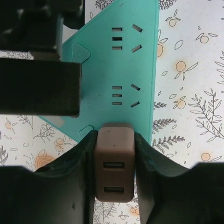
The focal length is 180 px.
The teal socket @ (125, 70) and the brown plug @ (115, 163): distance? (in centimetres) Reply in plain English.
About 7 centimetres.
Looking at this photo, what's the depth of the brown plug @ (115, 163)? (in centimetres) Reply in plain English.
Roughly 11 centimetres from the viewpoint.
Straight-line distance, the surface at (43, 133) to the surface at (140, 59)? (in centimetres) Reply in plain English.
Around 15 centimetres, point to point.
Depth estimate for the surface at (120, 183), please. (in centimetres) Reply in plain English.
Estimated at 11 centimetres.
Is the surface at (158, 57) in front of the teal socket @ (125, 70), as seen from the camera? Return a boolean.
False
